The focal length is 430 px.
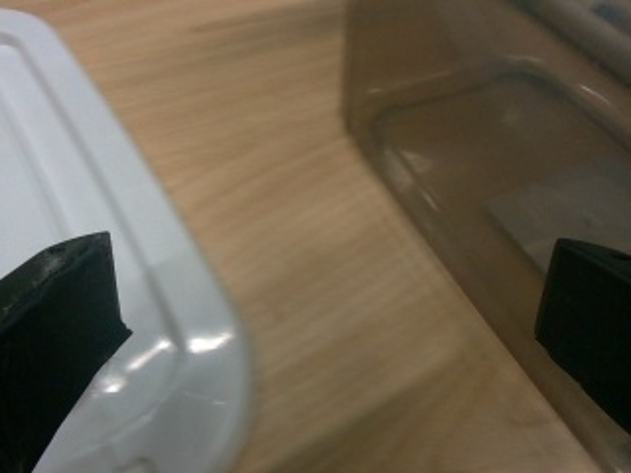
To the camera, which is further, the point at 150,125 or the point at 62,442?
the point at 150,125

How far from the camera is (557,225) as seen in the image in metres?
0.174

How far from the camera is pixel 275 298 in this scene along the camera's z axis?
0.470 feet

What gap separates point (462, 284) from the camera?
0.155 m

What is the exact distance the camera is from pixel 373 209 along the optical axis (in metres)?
0.169

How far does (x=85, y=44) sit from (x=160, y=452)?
0.198 m

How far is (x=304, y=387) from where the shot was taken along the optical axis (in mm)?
129

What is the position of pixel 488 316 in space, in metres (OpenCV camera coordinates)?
(0.059, 0.027, 0.150)

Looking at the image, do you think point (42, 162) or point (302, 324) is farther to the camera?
point (42, 162)

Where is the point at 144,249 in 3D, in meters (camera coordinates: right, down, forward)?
(-0.060, 0.005, 0.148)

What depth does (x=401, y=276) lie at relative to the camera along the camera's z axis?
0.506 feet

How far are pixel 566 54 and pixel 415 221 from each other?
15.4 cm

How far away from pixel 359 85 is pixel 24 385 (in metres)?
0.189

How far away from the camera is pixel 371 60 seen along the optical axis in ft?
0.725

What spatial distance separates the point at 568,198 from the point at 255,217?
12.9 centimetres

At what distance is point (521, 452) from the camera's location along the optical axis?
0.416 feet

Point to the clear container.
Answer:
(503, 178)

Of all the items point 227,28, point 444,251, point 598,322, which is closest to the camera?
point 598,322
